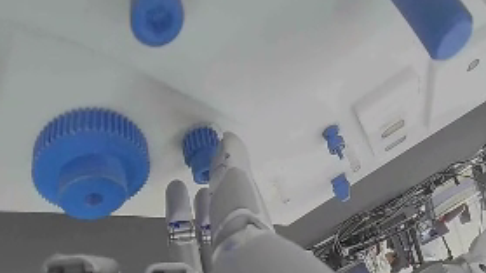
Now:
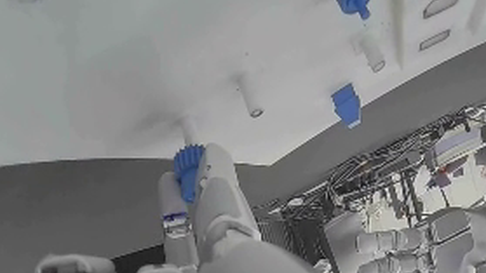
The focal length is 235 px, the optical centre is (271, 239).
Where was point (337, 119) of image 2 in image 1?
[333, 195]
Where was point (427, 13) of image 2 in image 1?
[384, 135]
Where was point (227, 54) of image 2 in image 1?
[268, 172]
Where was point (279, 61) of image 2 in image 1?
[295, 171]
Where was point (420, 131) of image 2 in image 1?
[413, 189]
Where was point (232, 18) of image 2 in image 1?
[273, 158]
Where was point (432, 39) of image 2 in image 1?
[393, 143]
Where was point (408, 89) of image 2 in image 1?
[389, 166]
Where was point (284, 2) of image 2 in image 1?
[299, 148]
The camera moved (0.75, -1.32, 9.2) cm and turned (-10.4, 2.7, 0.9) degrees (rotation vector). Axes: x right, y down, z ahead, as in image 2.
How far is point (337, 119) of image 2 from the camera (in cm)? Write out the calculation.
Same point in image 1: (333, 195)
Lens distortion: too large to triangulate
Depth by eye: about 22.4 cm
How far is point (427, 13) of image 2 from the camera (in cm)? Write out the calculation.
Same point in image 1: (384, 135)
Lens distortion: too large to triangulate
Depth by eye: about 8.8 cm
